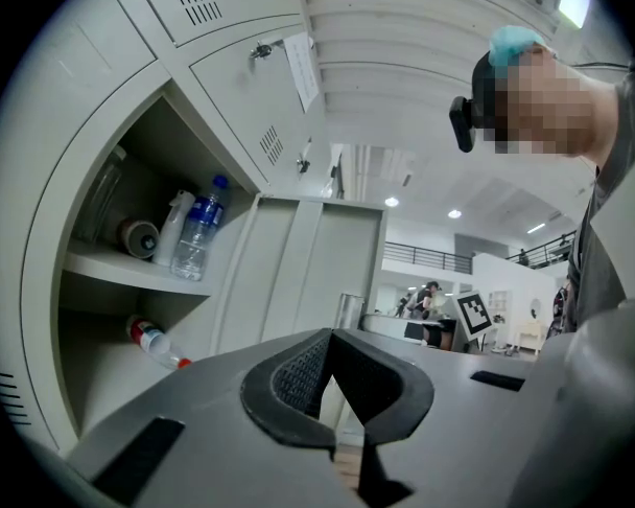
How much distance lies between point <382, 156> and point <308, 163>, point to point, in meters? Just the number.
4.229

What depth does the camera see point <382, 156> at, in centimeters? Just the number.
351.7

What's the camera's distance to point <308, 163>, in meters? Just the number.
0.408

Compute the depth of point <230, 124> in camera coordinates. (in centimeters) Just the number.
18.5

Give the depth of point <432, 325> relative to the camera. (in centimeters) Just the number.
15.9

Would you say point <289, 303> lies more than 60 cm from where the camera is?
No

